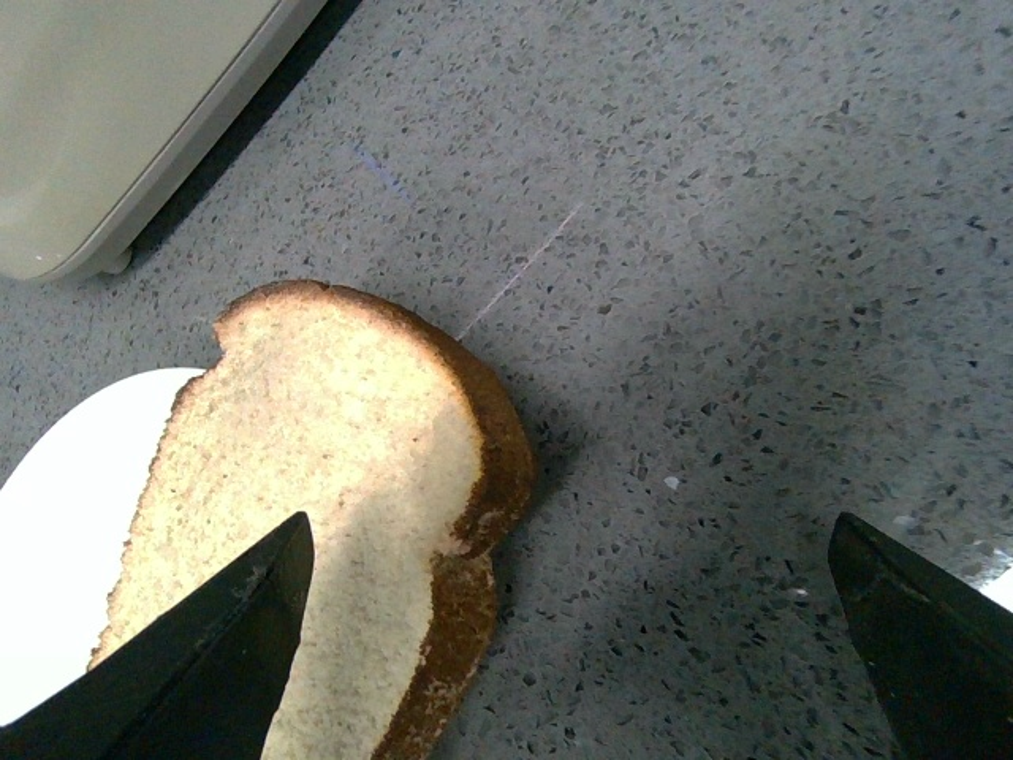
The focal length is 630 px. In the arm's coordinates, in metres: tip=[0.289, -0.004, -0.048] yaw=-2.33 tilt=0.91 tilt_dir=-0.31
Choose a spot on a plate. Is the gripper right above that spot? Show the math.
Plate: at (64, 540)
Where the gripper would land: (632, 538)
Error right in the picture ≈ -0.193 m
Error up in the picture ≈ -0.001 m
Picture right, in the arm's axes = (cos(yaw), sin(yaw)) = (cos(-2.33), sin(-2.33)) = (-0.688, -0.725)
Picture up, in the arm's axes = (-sin(yaw), cos(yaw)) = (0.725, -0.688)
Move = error right × picture right + error up × picture up = -0.193 × (-0.688, -0.725) + (-0.001) × (0.725, -0.688) = (0.132, 0.141) m
Goal = tip + move = (0.289, -0.004) + (0.132, 0.141) = (0.421, 0.137) m
Length of the move = √(0.132² + 0.141²) = 0.193 m
Lined up (within 0.02 m)? 0.193 ≥ 0.02, so no
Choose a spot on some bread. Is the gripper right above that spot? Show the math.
Bread: at (318, 477)
Where the gripper would land: (632, 538)
Error right in the picture ≈ -0.056 m
Error up in the picture ≈ 0.011 m
Picture right, in the arm's axes = (cos(yaw), sin(yaw)) = (cos(-2.33), sin(-2.33)) = (-0.688, -0.725)
Picture up, in the arm's axes = (-sin(yaw), cos(yaw)) = (0.725, -0.688)
Move = error right × picture right + error up × picture up = -0.056 × (-0.688, -0.725) + 0.011 × (0.725, -0.688) = (0.047, 0.033) m
Goal = tip + move = (0.289, -0.004) + (0.047, 0.033) = (0.336, 0.029) m
Length of the move = √(0.047² + 0.033²) = 0.057 m
Lined up (within 0.02 m)? 0.057 ≥ 0.02, so no
